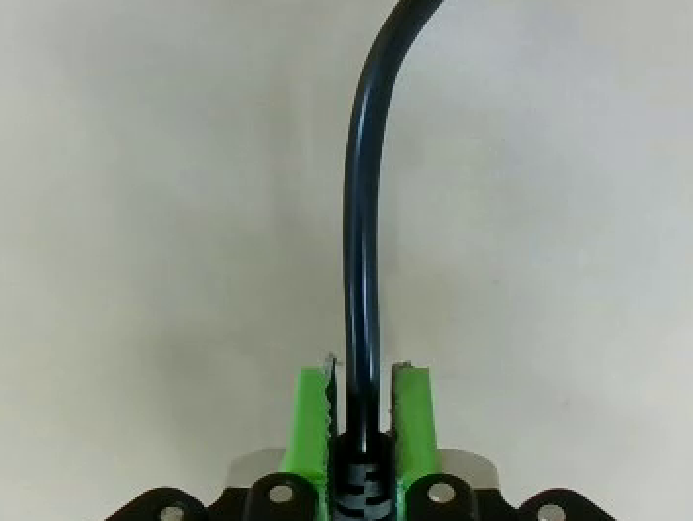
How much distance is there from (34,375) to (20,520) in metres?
0.060

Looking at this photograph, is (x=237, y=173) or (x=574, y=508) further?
(x=237, y=173)

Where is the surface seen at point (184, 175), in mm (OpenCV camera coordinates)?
(-40, -21, 172)

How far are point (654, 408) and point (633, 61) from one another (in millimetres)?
104

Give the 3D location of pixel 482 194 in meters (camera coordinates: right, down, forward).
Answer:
(0.034, -0.016, 0.176)

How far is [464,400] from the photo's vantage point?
7.75 inches

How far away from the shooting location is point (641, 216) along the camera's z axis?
18.0 cm

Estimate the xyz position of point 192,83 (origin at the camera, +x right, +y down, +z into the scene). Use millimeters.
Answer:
(-37, -43, 165)

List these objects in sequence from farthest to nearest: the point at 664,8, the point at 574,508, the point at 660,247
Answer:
the point at 660,247 → the point at 664,8 → the point at 574,508

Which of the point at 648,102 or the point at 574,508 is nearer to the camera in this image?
the point at 574,508

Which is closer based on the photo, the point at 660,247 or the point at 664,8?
the point at 664,8

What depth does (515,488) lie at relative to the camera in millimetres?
209

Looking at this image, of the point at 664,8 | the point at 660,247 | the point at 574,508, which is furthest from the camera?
the point at 660,247

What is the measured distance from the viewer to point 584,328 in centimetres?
19.0

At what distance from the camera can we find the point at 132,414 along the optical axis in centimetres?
19.6

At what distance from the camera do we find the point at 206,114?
6.59 inches

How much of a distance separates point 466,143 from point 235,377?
88 millimetres

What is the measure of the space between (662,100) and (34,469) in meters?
0.212

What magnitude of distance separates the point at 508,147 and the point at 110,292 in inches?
4.34

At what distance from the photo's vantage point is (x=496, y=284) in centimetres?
18.5

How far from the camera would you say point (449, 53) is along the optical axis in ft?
0.538

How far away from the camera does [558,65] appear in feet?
0.543

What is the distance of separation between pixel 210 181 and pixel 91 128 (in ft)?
0.109
